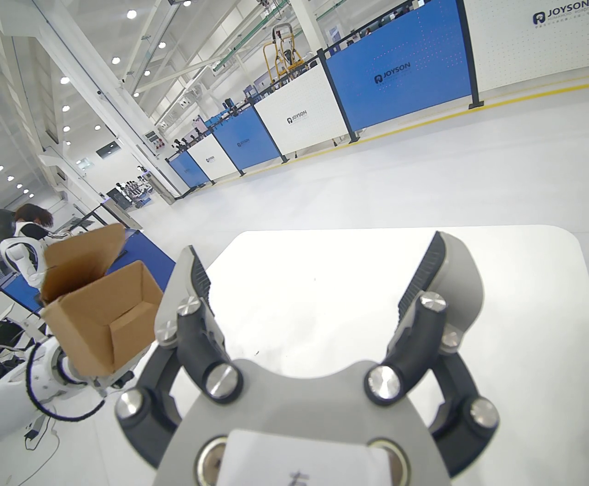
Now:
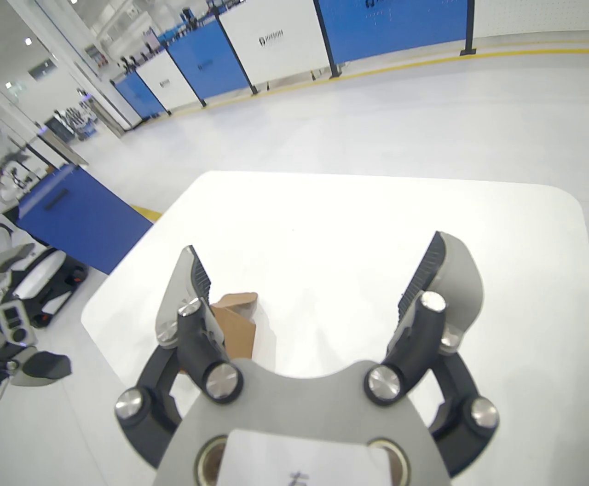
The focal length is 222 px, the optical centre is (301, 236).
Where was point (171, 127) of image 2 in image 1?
[214, 194]
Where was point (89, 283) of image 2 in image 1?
hidden
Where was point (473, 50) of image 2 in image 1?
[480, 103]
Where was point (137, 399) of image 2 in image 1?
on the gripper
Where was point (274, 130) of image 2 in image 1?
[302, 190]
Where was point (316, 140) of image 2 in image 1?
[341, 196]
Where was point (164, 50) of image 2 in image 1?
[210, 133]
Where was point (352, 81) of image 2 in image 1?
[370, 143]
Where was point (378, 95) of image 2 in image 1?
[396, 153]
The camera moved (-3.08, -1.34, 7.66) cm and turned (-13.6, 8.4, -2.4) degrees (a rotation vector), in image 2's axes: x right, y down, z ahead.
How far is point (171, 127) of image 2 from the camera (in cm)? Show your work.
Match in image 1: (214, 194)
Lens distortion: too large to triangulate
Depth: about 420.8 cm
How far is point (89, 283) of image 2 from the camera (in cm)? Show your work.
Match in image 1: hidden, so can't triangulate
Depth: about 186.3 cm
